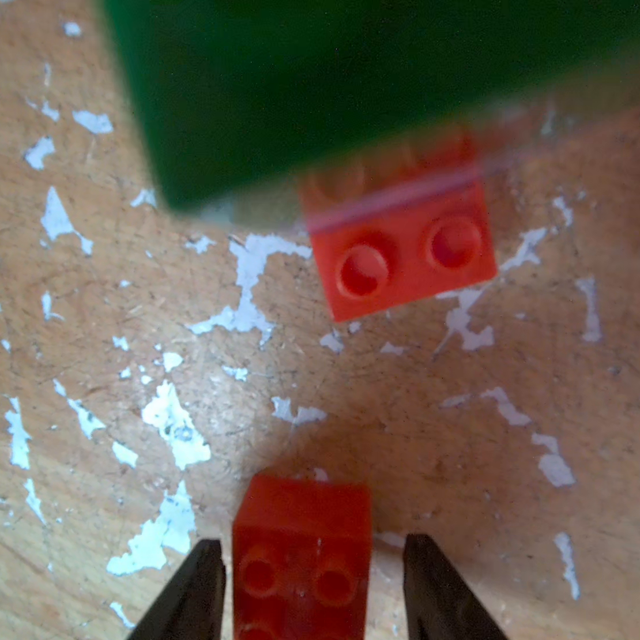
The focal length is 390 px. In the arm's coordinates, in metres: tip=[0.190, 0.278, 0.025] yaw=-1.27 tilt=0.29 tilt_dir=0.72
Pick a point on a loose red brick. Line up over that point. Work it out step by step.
Loose red brick: at (302, 575)
Spot straight below the gripper: (316, 559)
Error right in the image ~ -0.002 m
Error up in the image ~ 0.003 m
Image right, in the arm's axes = (cos(yaw), sin(yaw)) = (cos(-1.27), sin(-1.27)) = (0.296, -0.955)
Image up, in the arm's axes = (-sin(yaw), cos(yaw)) = (0.955, 0.296)
Move = error right * image right + error up * image up = -0.002 * (0.296, -0.955) + 0.003 * (0.955, 0.296) = (0.002, 0.003) m
New position = tip + move = (0.190, 0.278) + (0.002, 0.003) = (0.192, 0.281) m
Distance to move = sqrt(0.002**2 + 0.003**2) = 0.004 m
Lined up already (within 0.02 m)? 0.004 < 0.02, so yes
